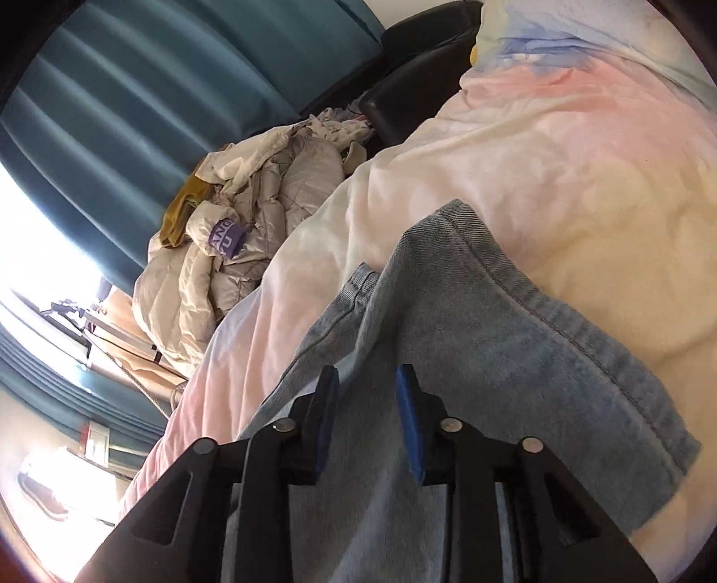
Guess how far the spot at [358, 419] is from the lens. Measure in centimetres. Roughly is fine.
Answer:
13 centimetres
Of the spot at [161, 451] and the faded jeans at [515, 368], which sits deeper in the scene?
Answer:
the spot at [161, 451]
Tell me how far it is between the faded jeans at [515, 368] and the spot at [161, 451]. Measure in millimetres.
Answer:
423 millimetres
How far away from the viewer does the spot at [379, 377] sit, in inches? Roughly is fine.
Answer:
5 inches
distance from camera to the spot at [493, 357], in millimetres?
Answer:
117 millimetres
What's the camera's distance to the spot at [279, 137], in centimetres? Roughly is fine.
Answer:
56 centimetres
